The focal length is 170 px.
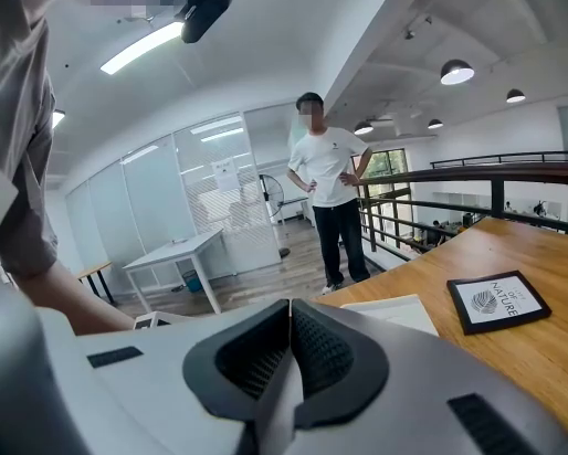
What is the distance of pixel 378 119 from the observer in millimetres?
3676

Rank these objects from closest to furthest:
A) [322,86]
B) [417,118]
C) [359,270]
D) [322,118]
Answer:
[322,118] < [359,270] < [322,86] < [417,118]

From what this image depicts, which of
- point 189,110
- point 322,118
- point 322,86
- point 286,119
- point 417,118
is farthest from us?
point 417,118

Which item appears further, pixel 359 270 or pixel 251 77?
pixel 251 77

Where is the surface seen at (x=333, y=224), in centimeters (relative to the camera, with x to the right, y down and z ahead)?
(40.8, -2.2, 135.0)

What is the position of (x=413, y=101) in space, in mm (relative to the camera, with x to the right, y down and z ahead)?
(4093, -4010, 3606)

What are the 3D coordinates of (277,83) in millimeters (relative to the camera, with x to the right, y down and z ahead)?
(-115, -2143, 2006)

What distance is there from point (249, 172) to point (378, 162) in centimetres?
552.8

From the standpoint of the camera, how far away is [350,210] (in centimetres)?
124.9

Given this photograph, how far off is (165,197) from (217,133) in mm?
1234

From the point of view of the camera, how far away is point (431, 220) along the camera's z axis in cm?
531.7

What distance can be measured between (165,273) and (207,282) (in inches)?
59.49

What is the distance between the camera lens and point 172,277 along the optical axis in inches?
96.73

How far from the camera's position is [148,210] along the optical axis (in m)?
2.251

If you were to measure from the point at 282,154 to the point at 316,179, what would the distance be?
12.007 feet

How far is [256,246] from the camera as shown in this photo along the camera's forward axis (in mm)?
2471

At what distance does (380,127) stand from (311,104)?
4193mm

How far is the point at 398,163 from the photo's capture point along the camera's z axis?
18.385 feet

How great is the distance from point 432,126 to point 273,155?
17.390 ft

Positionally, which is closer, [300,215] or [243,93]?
[243,93]

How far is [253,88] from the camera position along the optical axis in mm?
2005

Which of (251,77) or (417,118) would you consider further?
(417,118)

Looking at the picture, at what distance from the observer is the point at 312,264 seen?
2206mm
